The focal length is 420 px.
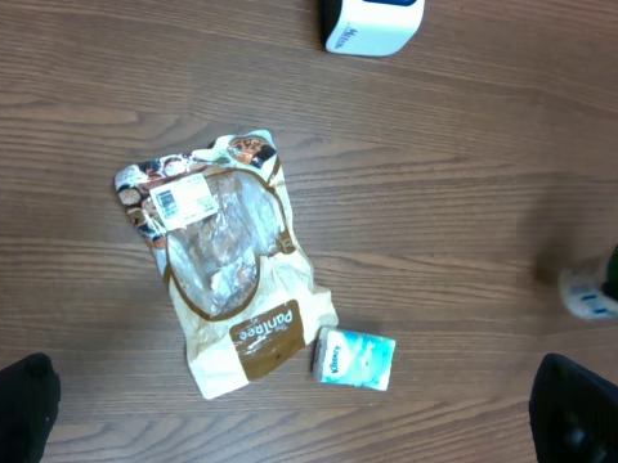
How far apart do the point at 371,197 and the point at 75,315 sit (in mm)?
315

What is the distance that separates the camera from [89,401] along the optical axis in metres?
0.35

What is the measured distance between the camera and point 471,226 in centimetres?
51.0

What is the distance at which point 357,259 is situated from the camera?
1.486 ft

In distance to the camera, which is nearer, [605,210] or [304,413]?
[304,413]

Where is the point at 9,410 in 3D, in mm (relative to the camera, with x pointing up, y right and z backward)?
(-34, -57, -74)

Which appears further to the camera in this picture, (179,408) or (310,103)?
(310,103)

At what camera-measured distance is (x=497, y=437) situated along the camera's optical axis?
0.51 metres

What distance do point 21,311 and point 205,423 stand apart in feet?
0.64

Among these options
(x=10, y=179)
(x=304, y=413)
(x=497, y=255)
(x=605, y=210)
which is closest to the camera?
(x=10, y=179)

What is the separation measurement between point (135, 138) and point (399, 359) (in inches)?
14.04

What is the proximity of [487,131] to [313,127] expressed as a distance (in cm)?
22.6

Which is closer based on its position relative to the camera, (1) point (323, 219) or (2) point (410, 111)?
(1) point (323, 219)

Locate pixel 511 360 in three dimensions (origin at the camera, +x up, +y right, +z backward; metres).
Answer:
(-0.156, 0.243, -0.525)

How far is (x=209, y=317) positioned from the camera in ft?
1.23

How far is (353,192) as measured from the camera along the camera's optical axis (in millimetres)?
454

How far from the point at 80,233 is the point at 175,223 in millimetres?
86

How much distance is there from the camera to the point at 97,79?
0.36 metres

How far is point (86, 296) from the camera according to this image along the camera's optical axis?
0.35 m

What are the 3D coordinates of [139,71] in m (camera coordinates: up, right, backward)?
(0.150, -0.158, -0.377)

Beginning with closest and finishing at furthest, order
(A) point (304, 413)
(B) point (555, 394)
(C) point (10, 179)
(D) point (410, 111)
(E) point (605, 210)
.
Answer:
(B) point (555, 394), (C) point (10, 179), (A) point (304, 413), (D) point (410, 111), (E) point (605, 210)

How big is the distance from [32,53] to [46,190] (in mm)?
122

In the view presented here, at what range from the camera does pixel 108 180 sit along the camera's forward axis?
36.3cm
